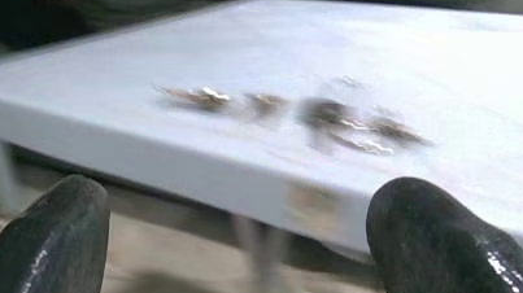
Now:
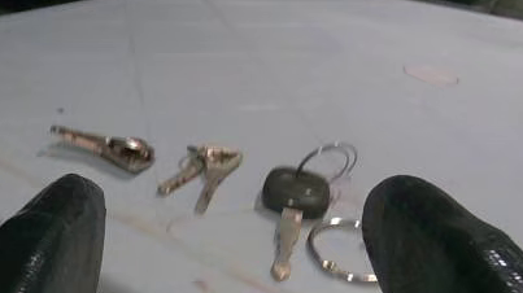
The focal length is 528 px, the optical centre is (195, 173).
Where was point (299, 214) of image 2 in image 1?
[327, 120]
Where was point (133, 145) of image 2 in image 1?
[213, 95]
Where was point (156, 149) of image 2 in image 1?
[227, 100]
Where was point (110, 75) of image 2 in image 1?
[180, 67]
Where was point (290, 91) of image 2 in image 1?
[311, 67]
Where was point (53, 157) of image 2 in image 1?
[163, 108]
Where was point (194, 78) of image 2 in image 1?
[239, 64]
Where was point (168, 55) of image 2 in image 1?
[216, 53]
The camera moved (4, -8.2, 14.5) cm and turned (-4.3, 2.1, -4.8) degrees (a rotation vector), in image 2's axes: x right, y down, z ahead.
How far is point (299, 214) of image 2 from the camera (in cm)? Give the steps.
In image 1: (327, 120)
Lens distortion: small
Without the rotation = (327, 120) rotated by (4.3, -2.1, 4.8) degrees = (313, 91)
Parallax in y = 91 − 214 = -123 px
Pixels from centre = 91 − 173 = -82 px
Depth = (focal length × move down − pixels from centre × move ahead) / parallax = (528 × (-8.2) − (-82) × 14.5) / (-123) = (-4329.6 − (-1189)) / (-123) = -3140.6 / (-123) = 25.5 cm
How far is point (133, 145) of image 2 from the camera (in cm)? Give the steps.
In image 1: (213, 95)
Lens distortion: small
Without the rotation = (213, 95) rotated by (4.3, -2.1, 4.8) degrees = (202, 55)
Parallax in y = 55 − 145 = -90 px
Pixels from centre = 55 − 173 = -118 px
Depth = (focal length × move down − pixels from centre × move ahead) / parallax = (528 × (-8.2) − (-118) × 14.5) / (-90) = (-4329.6 − (-1711)) / (-90) = -2618.6 / (-90) = 29.1 cm
